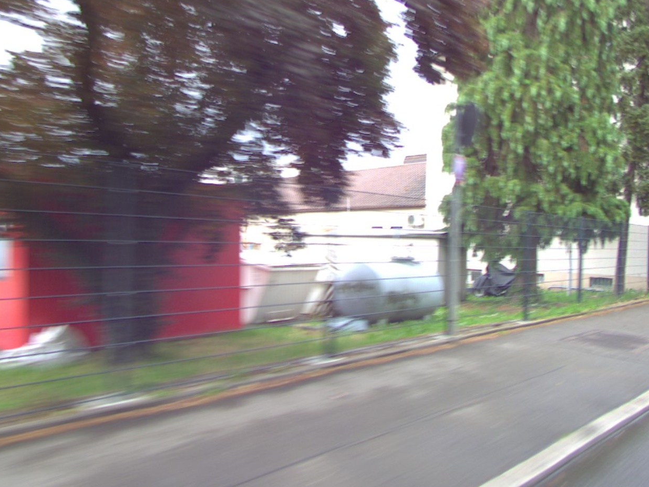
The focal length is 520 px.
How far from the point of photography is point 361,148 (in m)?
8.52

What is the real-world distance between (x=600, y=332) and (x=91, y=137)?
8.01 metres

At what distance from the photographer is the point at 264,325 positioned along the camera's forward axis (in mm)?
9792

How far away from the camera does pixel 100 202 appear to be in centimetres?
508

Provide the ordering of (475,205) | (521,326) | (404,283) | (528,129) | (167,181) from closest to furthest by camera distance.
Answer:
(167,181), (521,326), (404,283), (528,129), (475,205)

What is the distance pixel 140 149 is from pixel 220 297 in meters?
4.48

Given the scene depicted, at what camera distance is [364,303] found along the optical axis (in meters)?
10.4

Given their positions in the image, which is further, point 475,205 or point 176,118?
point 475,205

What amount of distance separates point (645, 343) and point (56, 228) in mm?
8279

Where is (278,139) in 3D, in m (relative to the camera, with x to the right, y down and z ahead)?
(-0.47, -1.01, 5.25)

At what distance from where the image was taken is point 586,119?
12689 mm

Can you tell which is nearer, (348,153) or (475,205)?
(348,153)

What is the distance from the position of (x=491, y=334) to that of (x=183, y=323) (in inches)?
195

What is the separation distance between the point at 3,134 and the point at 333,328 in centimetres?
630

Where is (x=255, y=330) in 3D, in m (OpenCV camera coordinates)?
(-1.25, 1.50, 9.27)

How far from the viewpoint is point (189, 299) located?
350 inches

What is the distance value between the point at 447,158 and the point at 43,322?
9.86 metres

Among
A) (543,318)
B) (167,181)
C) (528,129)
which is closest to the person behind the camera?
(167,181)

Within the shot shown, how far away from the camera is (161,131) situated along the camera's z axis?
523 cm

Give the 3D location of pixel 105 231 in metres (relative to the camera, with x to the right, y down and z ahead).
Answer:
(-2.46, -0.13, 5.64)

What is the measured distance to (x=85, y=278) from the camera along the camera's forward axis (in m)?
6.10

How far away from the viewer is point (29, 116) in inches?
236

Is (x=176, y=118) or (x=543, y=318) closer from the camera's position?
(x=176, y=118)
